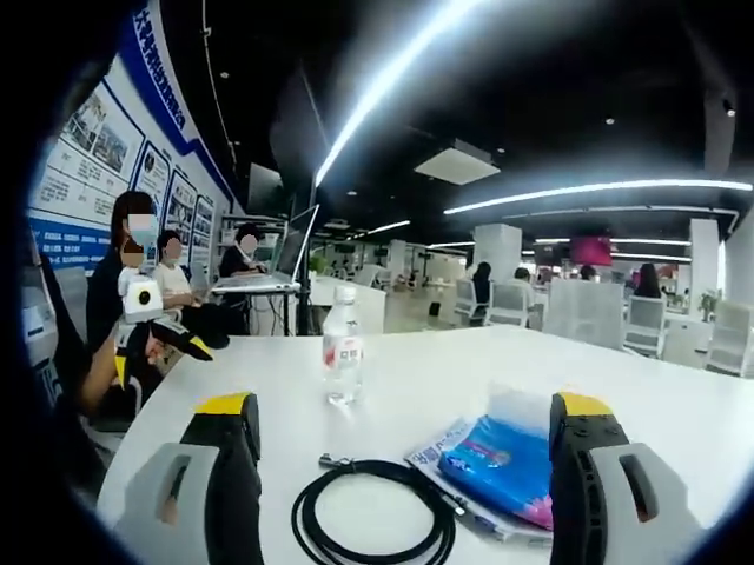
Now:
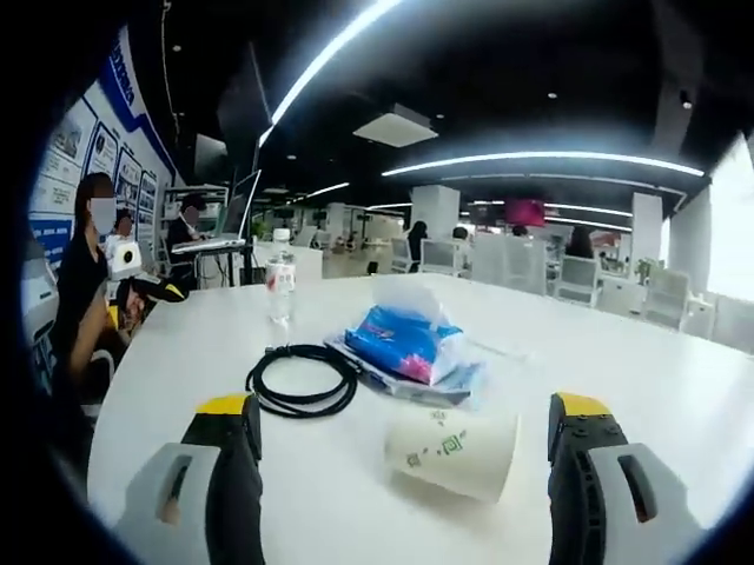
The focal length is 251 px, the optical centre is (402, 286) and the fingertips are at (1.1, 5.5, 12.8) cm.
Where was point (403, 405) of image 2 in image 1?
[521, 559]
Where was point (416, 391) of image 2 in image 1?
[537, 538]
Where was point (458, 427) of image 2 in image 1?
out of view
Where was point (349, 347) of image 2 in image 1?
[445, 476]
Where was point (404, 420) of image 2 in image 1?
out of view
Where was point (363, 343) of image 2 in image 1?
[468, 475]
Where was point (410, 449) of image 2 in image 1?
out of view
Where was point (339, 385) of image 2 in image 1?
[429, 537]
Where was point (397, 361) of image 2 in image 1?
[518, 505]
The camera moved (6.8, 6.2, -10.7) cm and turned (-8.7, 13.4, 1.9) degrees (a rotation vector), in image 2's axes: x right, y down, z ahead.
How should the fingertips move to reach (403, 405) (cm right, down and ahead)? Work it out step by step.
In image 1: (521, 559)
Lens distortion: too large to triangulate
Estimated depth ≈ 25.1 cm
Right of the camera ≈ 0.1 cm
Down from the camera ≈ 13.0 cm
From the fingertips = (right, down, depth) - fingertips = (0.1, 13.0, 25.1) - (1.1, 5.5, 12.8) = (-1.0, 7.5, 12.3) cm
Between the fingers? no
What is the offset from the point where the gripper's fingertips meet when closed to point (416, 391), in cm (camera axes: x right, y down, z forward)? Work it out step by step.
In image 1: (537, 538)
Lens distortion: too large to triangulate
Estimated depth ≈ 25.5 cm
Right of the camera ≈ 1.5 cm
Down from the camera ≈ 11.4 cm
From the fingertips = (right, down, depth) - fingertips = (1.5, 11.4, 25.5) - (1.1, 5.5, 12.8) = (0.4, 5.9, 12.7) cm
Between the fingers? no
